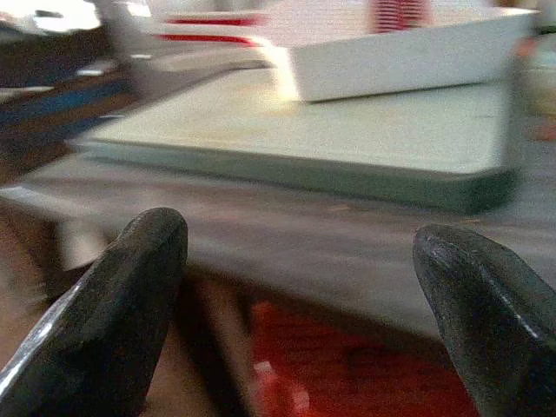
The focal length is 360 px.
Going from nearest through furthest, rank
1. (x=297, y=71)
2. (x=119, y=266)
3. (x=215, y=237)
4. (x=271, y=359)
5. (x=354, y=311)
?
(x=119, y=266), (x=354, y=311), (x=215, y=237), (x=297, y=71), (x=271, y=359)

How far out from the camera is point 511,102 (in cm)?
24.2

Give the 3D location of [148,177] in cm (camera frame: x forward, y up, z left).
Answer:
(27.0, 2.4, 10.2)

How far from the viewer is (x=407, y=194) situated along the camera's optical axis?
0.183 m

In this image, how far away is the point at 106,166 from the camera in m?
0.306

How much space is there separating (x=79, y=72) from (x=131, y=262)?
40.09 inches

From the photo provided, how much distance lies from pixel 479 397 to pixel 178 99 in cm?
37.7

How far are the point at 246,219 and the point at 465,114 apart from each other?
15.9cm

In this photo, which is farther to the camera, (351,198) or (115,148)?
(115,148)

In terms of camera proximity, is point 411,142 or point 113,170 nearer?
point 411,142

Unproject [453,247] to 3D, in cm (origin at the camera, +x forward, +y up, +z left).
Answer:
(8.2, -0.9, -4.0)

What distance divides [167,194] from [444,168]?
17.4 cm

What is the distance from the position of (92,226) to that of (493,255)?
24.5 cm

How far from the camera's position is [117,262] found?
0.069m

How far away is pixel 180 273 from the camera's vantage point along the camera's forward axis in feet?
0.309

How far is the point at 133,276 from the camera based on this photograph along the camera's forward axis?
0.220 feet

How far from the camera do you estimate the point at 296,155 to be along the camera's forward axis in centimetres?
21.9

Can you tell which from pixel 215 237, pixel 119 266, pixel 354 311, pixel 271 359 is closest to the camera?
pixel 119 266

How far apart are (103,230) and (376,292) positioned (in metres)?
0.185

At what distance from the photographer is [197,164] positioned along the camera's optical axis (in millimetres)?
260

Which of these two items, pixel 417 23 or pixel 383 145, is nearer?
pixel 383 145

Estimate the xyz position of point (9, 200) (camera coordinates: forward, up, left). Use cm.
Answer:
(31.1, 0.8, 24.1)

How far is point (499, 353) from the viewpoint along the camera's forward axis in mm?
67
